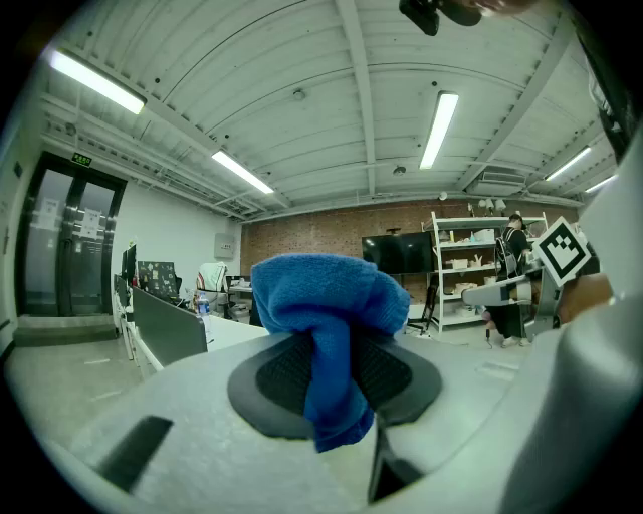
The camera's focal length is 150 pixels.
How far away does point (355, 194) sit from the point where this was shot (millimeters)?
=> Around 3184 millimeters
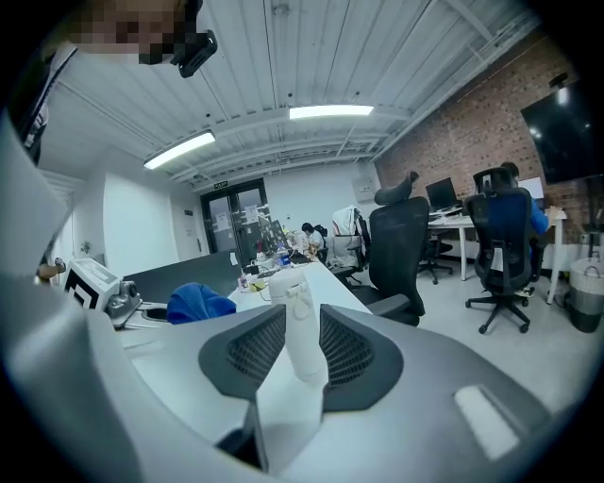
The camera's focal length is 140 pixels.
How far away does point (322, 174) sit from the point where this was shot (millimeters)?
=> Around 3429 millimeters
